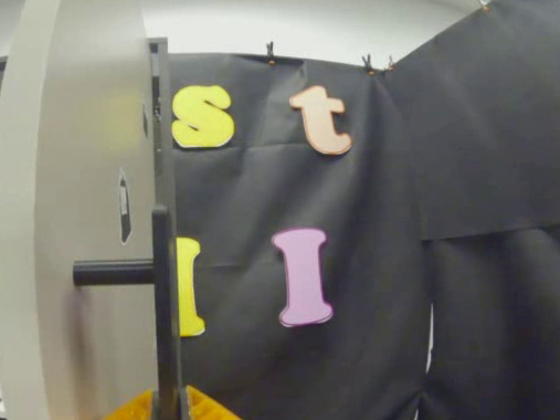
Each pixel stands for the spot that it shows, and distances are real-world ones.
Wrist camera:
The distance of the spot at pixel (277,82) from the spot at pixel (360,142) is about 37.9 cm.
The distance between the camera and the spot at pixel (277,82) comes out to 125.0 cm.
Seen from the camera, the spot at pixel (452,144) lies at a depth of 104.4 cm.
The depth of the spot at pixel (331,198) is 114.4 cm.
The spot at pixel (360,142) appears at a camera distance of 122.1 cm.
The actual distance between the spot at pixel (452,144) and the spot at pixel (422,199) is close to 24.3 cm.
